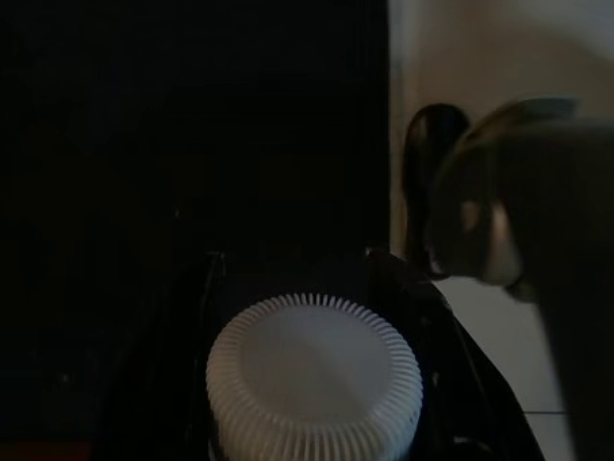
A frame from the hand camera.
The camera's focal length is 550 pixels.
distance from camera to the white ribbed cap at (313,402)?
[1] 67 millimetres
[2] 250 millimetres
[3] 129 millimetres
1
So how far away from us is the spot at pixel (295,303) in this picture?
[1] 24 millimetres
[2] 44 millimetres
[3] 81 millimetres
3
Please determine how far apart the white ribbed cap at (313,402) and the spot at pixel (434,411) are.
16 millimetres
